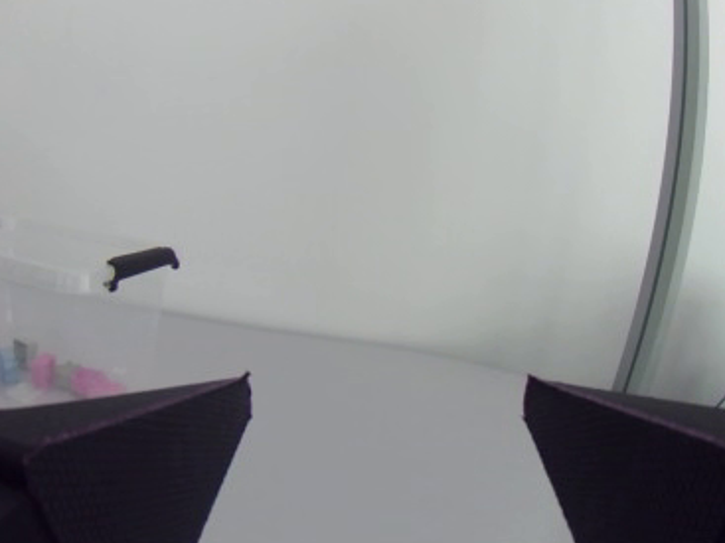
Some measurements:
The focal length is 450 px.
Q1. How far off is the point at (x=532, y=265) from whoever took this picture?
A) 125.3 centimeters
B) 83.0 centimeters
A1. B

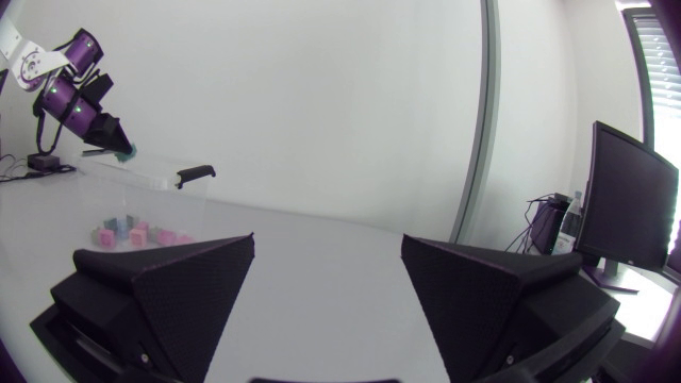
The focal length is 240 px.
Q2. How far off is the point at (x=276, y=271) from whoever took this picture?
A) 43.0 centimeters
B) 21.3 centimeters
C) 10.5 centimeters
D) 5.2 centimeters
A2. A

